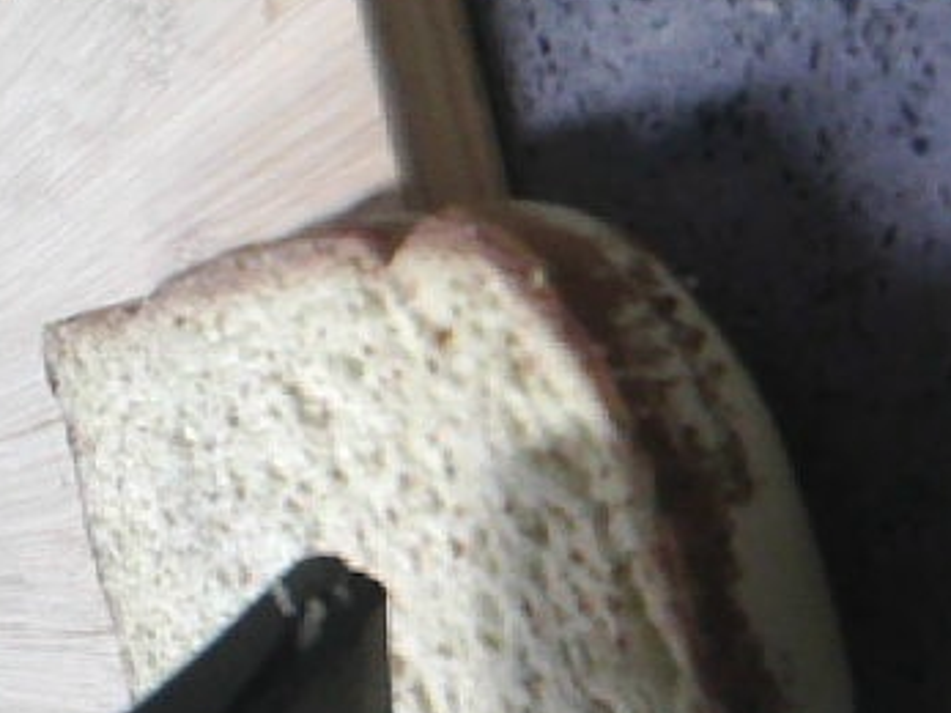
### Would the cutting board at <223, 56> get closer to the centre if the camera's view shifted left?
yes

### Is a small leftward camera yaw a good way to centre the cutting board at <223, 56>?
yes

